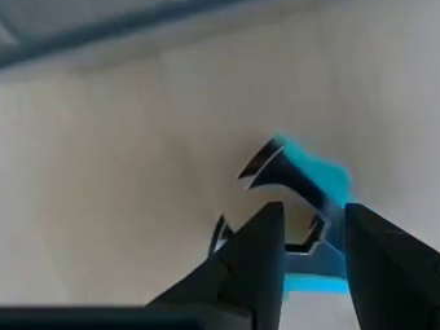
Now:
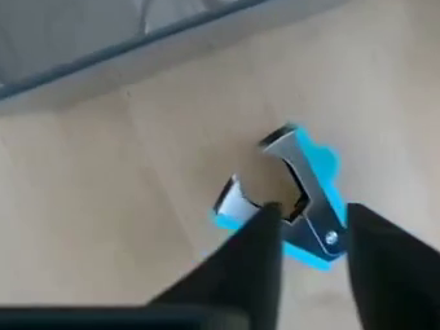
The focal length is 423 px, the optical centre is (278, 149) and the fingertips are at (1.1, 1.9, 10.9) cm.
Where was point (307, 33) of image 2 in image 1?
[388, 6]
